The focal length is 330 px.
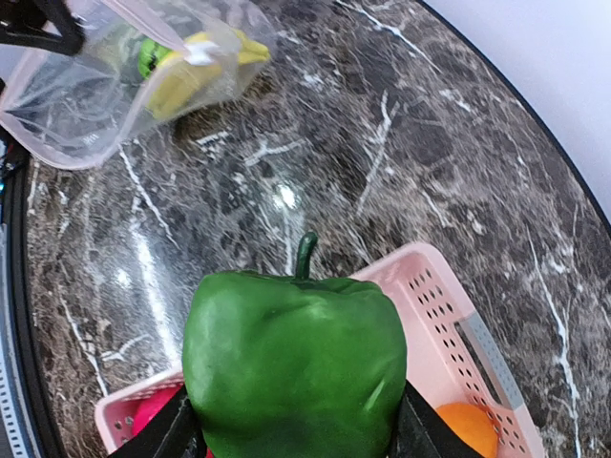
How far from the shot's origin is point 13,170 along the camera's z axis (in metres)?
0.41

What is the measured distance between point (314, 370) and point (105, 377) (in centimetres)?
33.3

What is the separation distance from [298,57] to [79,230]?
368mm

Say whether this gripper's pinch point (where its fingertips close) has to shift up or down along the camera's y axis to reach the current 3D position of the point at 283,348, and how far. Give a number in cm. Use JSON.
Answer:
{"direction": "up", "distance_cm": 2.5}

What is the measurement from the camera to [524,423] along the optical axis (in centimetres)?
16.4

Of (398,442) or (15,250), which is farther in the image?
(15,250)

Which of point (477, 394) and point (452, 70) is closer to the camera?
point (477, 394)

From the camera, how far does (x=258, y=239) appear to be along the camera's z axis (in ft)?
1.06

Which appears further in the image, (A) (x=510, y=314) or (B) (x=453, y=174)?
(B) (x=453, y=174)

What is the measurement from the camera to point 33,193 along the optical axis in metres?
0.39

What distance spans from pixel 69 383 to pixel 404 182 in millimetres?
444

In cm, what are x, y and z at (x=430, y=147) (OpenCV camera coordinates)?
(14.7, -9.0, 33.2)

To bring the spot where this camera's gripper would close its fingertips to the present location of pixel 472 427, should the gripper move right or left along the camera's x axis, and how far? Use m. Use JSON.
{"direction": "right", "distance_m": 0.130}

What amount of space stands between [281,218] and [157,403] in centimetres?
20.7

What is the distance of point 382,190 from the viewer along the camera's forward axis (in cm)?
32.2

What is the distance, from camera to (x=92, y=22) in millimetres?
145

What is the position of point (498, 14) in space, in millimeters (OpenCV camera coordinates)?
(278, -295, 322)

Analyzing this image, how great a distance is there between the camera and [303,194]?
0.33 m

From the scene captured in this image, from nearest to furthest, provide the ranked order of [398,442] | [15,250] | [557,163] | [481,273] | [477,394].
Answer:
[398,442], [477,394], [481,273], [557,163], [15,250]

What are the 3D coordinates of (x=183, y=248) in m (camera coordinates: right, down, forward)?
(-0.118, 0.020, 0.329)

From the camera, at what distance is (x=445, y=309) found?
22.0 centimetres

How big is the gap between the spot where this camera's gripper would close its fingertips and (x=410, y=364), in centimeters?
20.5

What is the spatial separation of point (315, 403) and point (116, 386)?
12.54 inches

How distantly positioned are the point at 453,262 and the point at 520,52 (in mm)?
312

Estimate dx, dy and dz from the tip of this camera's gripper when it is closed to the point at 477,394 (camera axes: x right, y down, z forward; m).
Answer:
(0.148, 0.083, 0.123)

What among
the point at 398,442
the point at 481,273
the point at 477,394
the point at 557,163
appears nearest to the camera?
the point at 398,442

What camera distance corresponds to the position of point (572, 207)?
11.27 inches
